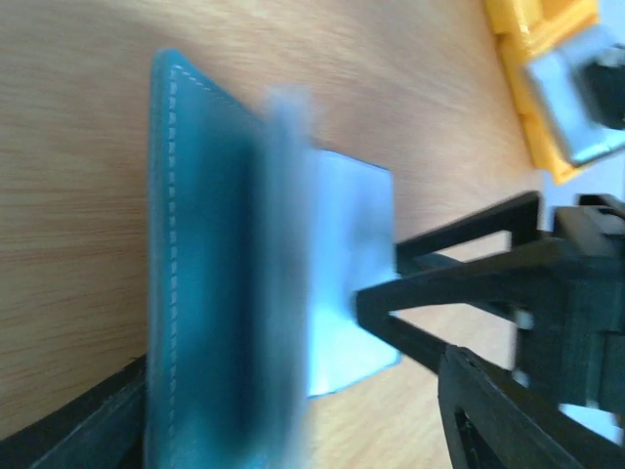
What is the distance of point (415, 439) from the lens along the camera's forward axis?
9.37 inches

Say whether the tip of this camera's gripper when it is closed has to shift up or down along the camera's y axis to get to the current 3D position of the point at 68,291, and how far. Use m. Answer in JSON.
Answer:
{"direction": "up", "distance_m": 0.019}

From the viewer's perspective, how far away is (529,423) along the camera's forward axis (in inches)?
2.32

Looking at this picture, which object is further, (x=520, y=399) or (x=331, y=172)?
(x=331, y=172)

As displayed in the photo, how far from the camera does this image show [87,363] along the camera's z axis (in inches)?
3.74

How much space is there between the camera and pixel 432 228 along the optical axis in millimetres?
262

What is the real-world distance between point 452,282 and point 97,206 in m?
0.11

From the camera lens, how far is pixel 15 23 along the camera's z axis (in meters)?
0.09

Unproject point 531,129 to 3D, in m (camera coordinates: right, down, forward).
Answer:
(0.281, -0.129, 0.479)

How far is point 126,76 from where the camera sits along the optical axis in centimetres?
10.4

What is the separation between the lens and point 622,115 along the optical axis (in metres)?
0.11

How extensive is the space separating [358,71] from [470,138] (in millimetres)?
176

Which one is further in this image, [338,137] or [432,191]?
[432,191]

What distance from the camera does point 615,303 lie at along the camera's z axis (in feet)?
0.34

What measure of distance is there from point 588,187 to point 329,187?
0.63m

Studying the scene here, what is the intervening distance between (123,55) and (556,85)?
131mm

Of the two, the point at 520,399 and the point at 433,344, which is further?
the point at 433,344

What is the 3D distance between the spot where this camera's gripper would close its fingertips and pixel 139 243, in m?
0.06

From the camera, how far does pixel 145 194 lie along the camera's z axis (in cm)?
10.7

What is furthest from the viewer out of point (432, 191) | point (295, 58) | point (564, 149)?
point (432, 191)

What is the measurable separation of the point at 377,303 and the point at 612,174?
24.78 inches

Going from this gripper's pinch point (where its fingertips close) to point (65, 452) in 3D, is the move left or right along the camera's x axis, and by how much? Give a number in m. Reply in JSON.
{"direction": "left", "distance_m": 0.034}

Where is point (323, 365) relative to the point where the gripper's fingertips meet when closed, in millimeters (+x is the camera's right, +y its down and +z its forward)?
(5, 18, 53)

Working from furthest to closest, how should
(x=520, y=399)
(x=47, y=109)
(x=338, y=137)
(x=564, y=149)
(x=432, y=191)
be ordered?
(x=432, y=191), (x=338, y=137), (x=564, y=149), (x=47, y=109), (x=520, y=399)

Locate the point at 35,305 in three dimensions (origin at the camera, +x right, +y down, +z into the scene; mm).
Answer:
(-63, 17, 87)

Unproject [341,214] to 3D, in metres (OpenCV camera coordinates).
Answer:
(0.013, -0.007, 0.157)

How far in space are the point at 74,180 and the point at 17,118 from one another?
1.7 cm
